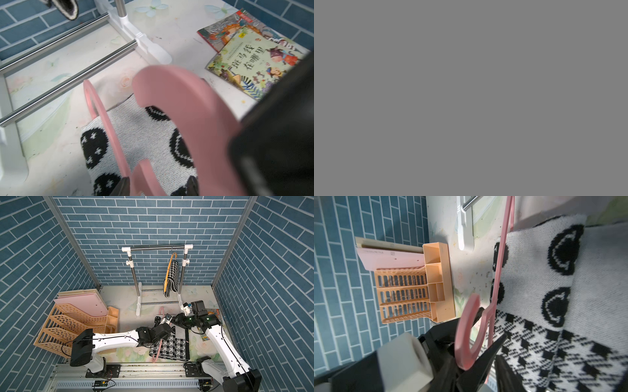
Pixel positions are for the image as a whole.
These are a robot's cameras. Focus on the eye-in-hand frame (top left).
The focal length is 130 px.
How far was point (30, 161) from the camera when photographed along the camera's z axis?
24.7cm

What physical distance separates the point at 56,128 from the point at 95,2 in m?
0.400

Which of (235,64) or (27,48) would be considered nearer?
(235,64)

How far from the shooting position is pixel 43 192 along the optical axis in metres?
0.218

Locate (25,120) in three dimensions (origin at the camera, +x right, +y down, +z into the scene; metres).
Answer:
(-0.302, 0.048, 0.291)

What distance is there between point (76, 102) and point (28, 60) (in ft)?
0.664

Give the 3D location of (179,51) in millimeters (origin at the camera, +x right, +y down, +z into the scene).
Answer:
(63, -119, 359)

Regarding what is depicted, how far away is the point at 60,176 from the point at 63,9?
26.3 cm

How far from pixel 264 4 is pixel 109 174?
598 mm

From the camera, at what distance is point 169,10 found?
0.450 m

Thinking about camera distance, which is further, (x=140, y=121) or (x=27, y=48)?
(x=27, y=48)

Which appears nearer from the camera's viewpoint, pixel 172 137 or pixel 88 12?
pixel 172 137

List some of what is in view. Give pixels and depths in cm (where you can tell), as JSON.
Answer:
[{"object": "scarf", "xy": [149, 130], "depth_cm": 20.0}, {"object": "pink hanger", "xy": [186, 94]}]

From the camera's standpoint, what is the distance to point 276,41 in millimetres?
345

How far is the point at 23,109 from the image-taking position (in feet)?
0.894

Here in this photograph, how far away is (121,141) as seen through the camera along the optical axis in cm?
19.6

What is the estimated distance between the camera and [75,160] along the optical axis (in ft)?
0.794

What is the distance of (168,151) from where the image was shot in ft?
0.609
